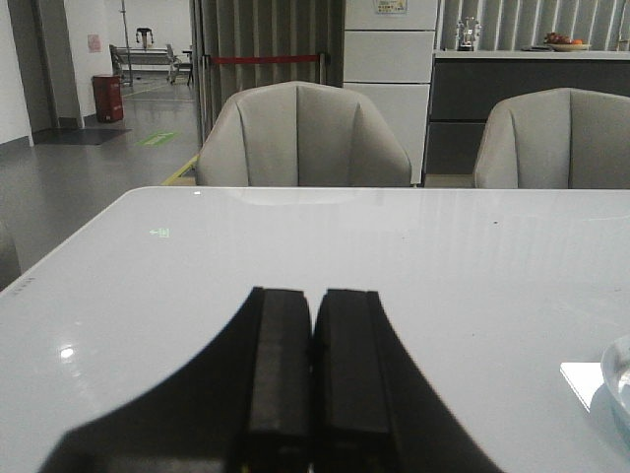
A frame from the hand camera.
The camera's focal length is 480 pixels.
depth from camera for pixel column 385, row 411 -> 0.075m
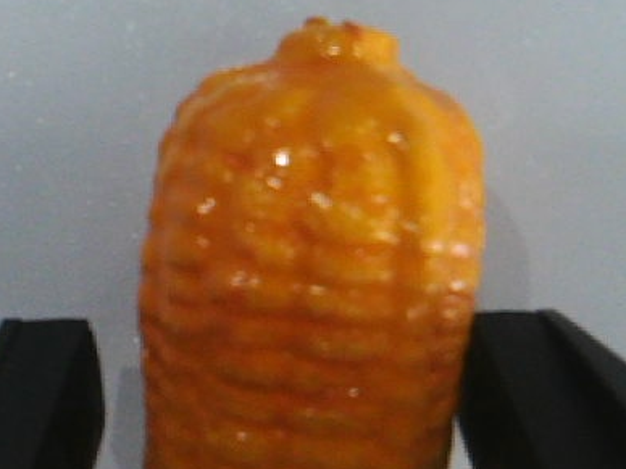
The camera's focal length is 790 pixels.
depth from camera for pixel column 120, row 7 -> 0.132m
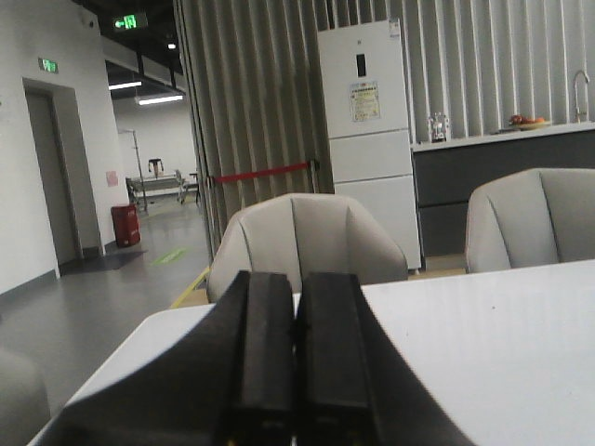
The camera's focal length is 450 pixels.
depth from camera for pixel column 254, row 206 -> 1.250m
